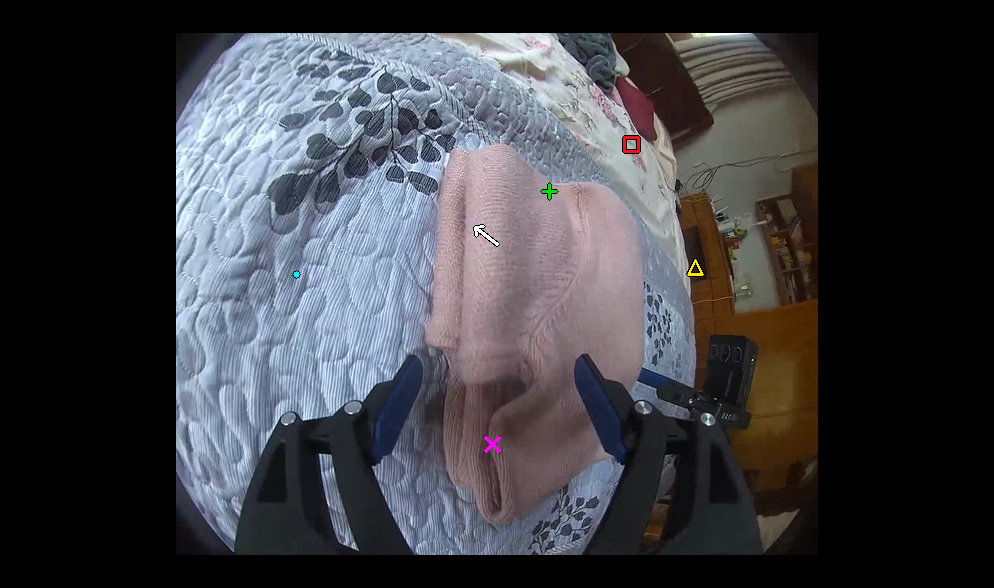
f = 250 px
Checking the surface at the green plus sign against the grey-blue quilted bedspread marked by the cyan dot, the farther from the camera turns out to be the surface at the green plus sign.
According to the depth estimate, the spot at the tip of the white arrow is 14 centimetres from the camera.
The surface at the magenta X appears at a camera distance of 13 centimetres.
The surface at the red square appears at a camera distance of 62 centimetres.
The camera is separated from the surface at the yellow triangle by 158 centimetres.
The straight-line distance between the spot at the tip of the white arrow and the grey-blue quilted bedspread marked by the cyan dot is 11 centimetres.
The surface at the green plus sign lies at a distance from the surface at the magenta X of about 19 centimetres.
